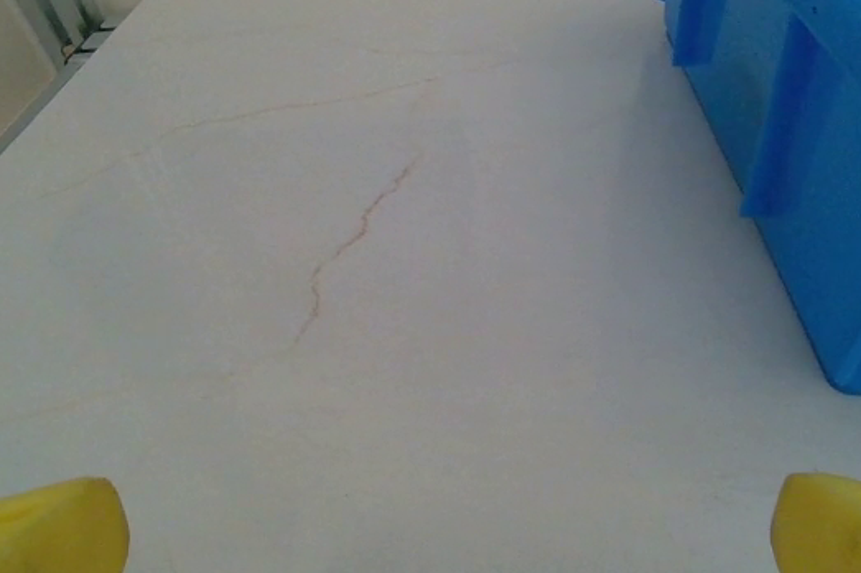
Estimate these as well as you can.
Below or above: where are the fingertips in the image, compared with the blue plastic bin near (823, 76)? Below.
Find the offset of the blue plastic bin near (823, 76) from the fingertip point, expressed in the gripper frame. Right by 91 millimeters / up by 47 millimeters / forward by 91 millimeters.
